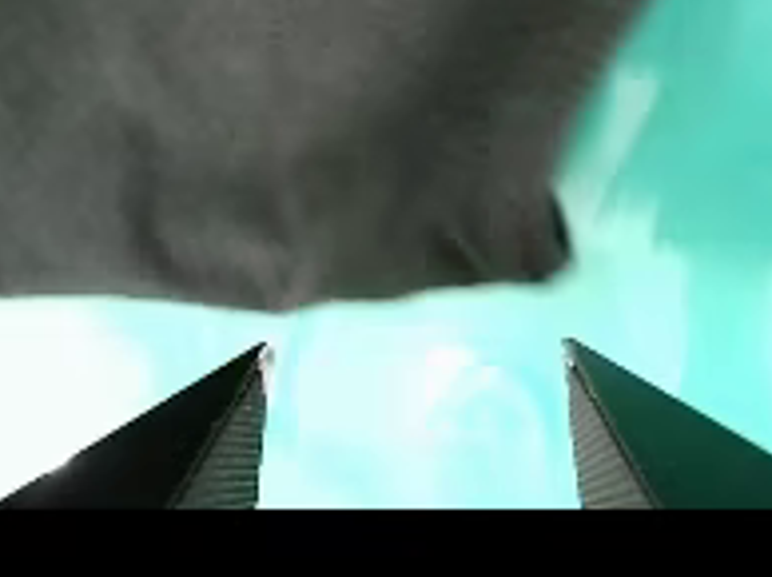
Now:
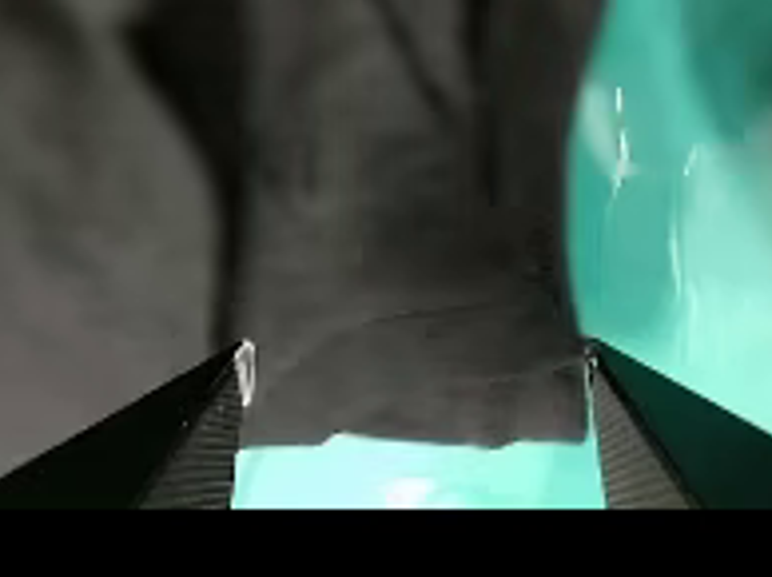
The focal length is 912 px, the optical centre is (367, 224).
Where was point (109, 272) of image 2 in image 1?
out of view
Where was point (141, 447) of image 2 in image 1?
on the gripper
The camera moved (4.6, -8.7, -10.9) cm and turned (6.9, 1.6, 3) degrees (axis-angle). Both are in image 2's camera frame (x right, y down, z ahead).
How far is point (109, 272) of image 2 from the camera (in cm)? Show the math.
In image 1: out of view, so can't triangulate
Depth by eye ≈ 24.0 cm
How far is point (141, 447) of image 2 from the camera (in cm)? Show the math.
In image 1: it moves with the camera, so can't triangulate
Depth by eye ≈ 12.2 cm
